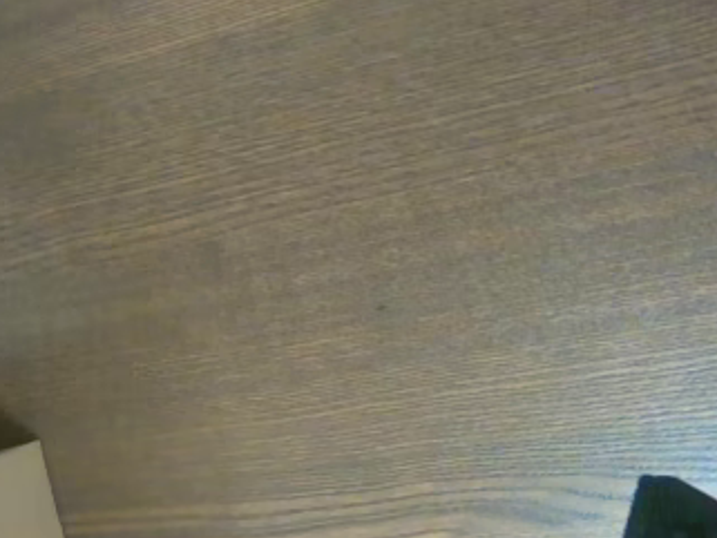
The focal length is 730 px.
Q: How far into the scene is the spot at pixel 396,72, counting from the camera (cm)? Round it. Answer in JSON.
A: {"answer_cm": 36}
Q: How far is it from the spot at pixel 436,121 over to the spot at pixel 396,72 (cm)? Round it. Answer in JSON.
A: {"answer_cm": 3}
Q: The spot at pixel 490,264 is less than 20 cm from camera, true? Answer in JSON.
A: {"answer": false}
Q: What's the distance from my viewpoint to the spot at pixel 668,329 (cm)? Round it. Answer in JSON.
A: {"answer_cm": 35}
Q: If you measured straight from the spot at pixel 637,204 to the spot at pixel 490,264 with a ruler, what would you get (cm)? Round it. Answer in JSON.
A: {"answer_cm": 7}
Q: The spot at pixel 470,239 from the spot at pixel 441,50, distance (cm)? Round it. Answer in JSON.
A: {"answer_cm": 10}
